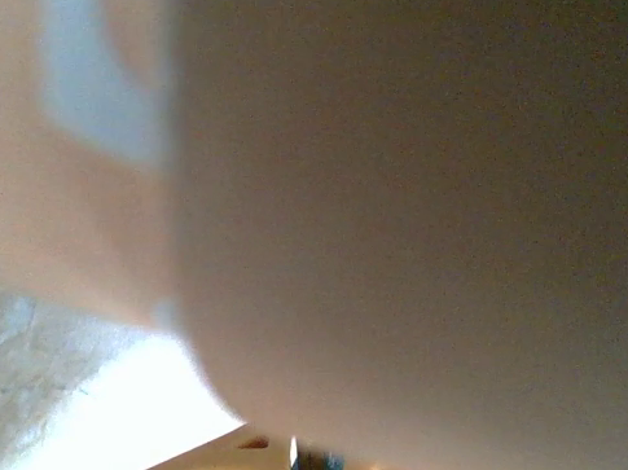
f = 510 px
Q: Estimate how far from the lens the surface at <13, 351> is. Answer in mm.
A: 82
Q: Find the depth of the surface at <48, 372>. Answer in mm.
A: 90
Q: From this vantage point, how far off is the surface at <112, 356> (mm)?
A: 106
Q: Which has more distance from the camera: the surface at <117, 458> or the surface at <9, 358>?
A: surface at <117, 458>
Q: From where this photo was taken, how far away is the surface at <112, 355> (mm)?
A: 106
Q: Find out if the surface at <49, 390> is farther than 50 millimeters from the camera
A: Yep.
